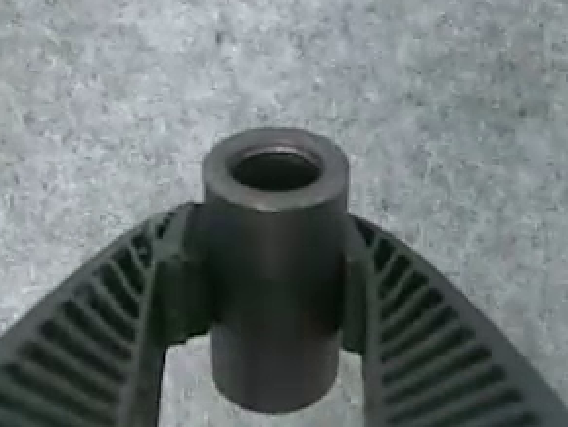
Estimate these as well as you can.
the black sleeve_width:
0.02 meters
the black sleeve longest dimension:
0.04 meters
